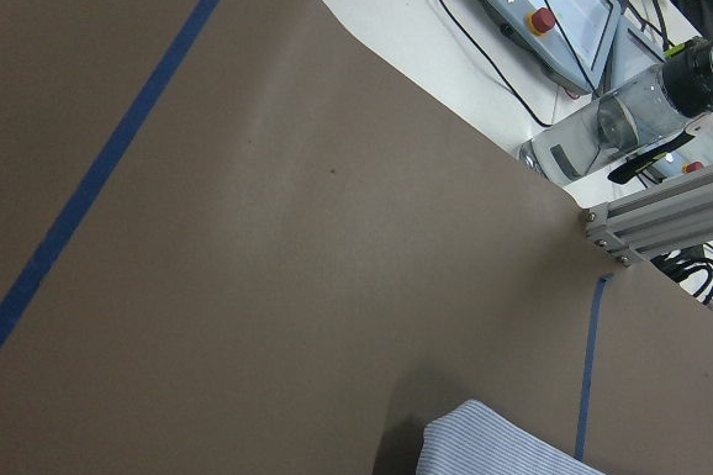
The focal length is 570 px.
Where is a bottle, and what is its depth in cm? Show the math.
Pixel: (648, 111)
Endpoints: (618, 89), (652, 144)
Apparent span = √((652 - 618)² + (144 - 89)²) = 65 px
Actual span ≈ 6.5 cm
Depth = focal length × actual span / apparent span = 570 × 6.5 / 65 = 57.0 cm
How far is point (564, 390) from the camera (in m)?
0.467
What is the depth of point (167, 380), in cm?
29.5
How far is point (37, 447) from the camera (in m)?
0.256
